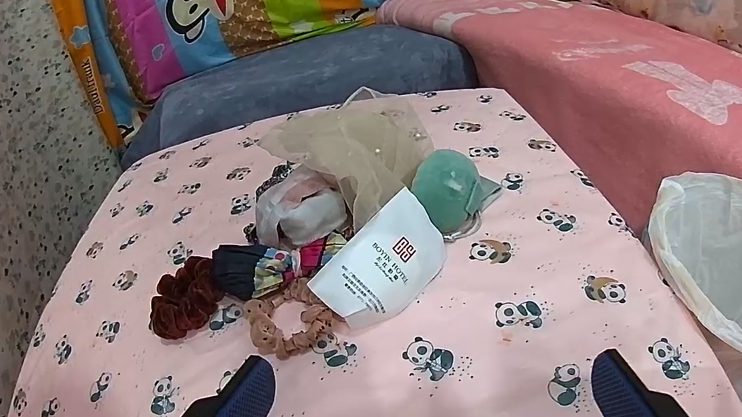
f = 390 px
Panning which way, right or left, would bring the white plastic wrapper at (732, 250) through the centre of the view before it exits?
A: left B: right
B: right
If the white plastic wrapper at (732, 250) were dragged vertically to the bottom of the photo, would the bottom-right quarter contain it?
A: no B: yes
B: yes
